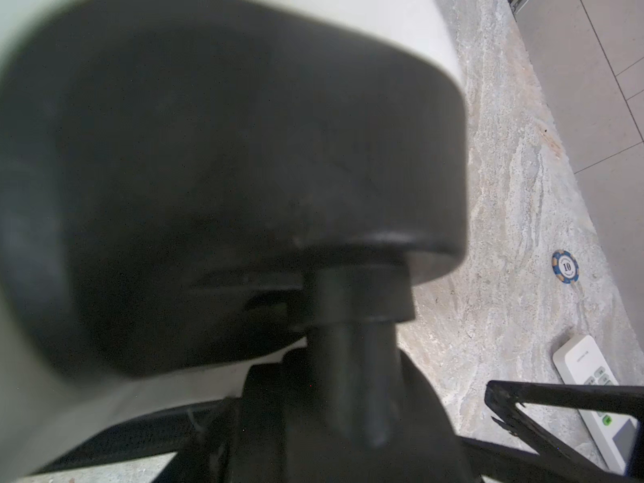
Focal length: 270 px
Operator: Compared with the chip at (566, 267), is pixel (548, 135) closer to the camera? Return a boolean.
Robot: false
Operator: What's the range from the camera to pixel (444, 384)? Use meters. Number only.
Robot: 0.267
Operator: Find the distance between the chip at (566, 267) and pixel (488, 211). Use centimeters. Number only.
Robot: 12.7
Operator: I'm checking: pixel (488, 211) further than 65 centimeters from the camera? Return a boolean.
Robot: false
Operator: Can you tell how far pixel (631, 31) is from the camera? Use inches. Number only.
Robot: 16.8
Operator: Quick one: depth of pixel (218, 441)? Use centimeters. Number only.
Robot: 6.4
